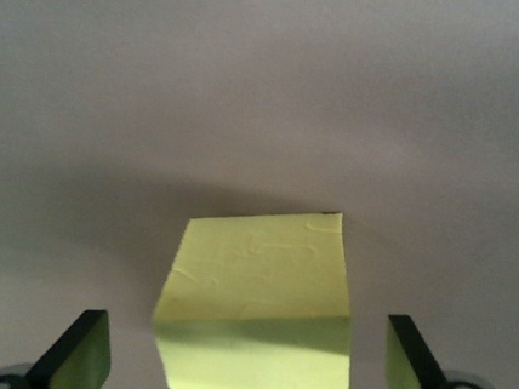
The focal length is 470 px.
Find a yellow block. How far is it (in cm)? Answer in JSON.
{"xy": [251, 319], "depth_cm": 14.2}
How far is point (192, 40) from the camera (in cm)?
16.7
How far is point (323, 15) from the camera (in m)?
0.161
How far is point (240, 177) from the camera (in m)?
0.191
